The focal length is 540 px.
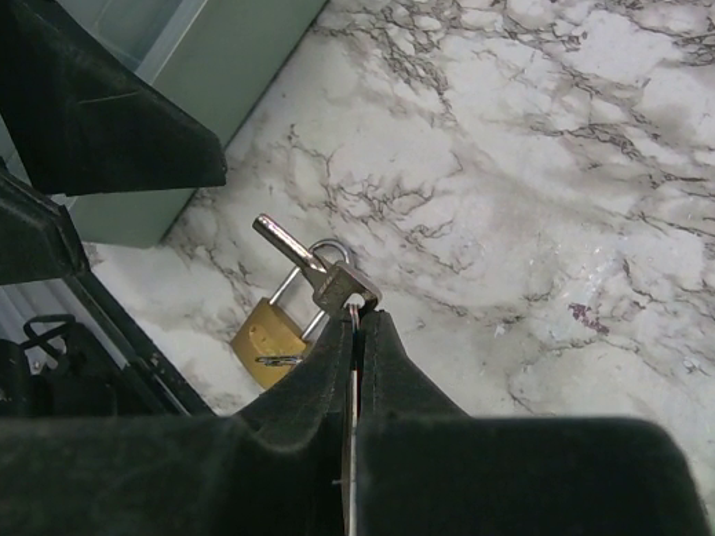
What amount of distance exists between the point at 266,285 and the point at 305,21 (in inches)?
8.64

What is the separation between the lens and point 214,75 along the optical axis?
40.9 centimetres

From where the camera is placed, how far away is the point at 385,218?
37.8 centimetres

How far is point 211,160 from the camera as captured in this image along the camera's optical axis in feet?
0.54

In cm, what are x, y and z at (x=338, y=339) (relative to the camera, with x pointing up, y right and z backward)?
(-1.6, -0.4, -11.9)

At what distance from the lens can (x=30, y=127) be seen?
0.18 metres

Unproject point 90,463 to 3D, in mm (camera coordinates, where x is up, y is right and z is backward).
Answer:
(-12, -17, -35)

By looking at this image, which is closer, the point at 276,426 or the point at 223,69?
the point at 276,426

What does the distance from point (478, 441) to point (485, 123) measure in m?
0.34

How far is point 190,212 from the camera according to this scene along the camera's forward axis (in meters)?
0.48

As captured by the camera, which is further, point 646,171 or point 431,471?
point 646,171

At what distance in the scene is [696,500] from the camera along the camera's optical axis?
32 mm

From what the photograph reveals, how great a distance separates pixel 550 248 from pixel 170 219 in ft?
1.07

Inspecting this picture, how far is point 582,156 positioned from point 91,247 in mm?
467

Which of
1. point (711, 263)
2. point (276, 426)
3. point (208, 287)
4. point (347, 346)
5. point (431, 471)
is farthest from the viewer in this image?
point (208, 287)

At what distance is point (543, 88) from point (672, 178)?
9.9 centimetres

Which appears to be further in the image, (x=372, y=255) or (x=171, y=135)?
(x=372, y=255)

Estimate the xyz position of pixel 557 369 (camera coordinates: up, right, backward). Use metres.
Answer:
(-0.057, 0.112, -0.298)

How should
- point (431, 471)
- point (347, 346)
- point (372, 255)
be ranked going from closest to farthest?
point (431, 471) → point (347, 346) → point (372, 255)

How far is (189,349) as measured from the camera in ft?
1.48

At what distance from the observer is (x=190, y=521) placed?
32mm

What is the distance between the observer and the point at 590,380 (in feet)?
0.94

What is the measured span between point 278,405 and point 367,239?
0.984ft
